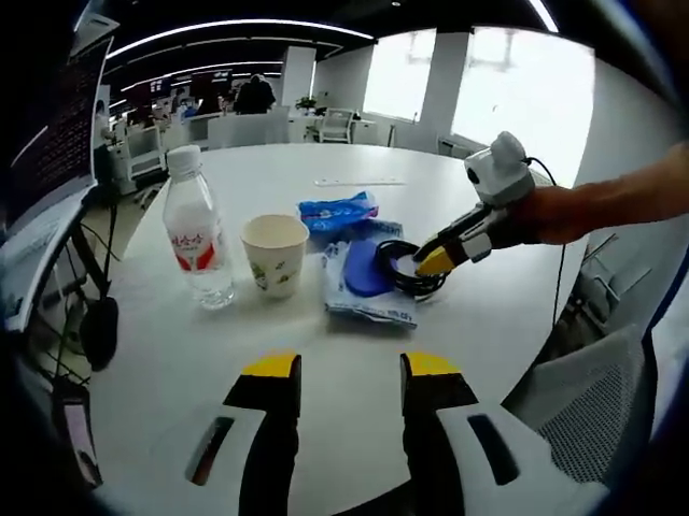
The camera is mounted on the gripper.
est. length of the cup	9.4 centimeters.
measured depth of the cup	25.4 centimeters.
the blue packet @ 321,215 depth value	36.6 centimeters.
